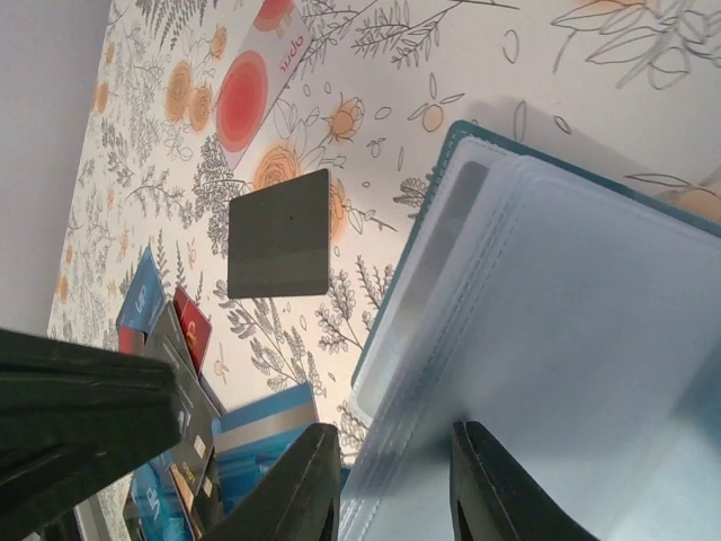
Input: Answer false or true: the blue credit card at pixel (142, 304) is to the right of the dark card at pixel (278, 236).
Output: False
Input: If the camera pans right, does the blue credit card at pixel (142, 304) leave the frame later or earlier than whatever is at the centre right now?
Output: Earlier
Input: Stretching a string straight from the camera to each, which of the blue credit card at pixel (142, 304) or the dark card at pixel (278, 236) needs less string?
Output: The dark card
